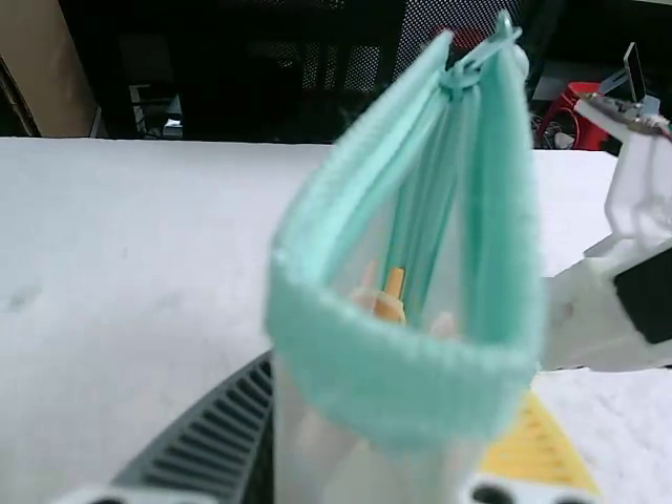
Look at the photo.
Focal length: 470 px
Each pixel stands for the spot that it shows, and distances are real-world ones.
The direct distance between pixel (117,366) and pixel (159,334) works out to 3.1 cm.
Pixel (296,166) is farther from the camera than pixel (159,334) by 15.5 cm.
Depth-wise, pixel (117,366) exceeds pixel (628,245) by 11.6 cm.
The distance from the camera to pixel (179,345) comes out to 30.2 cm.
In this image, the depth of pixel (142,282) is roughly 34.0 cm.
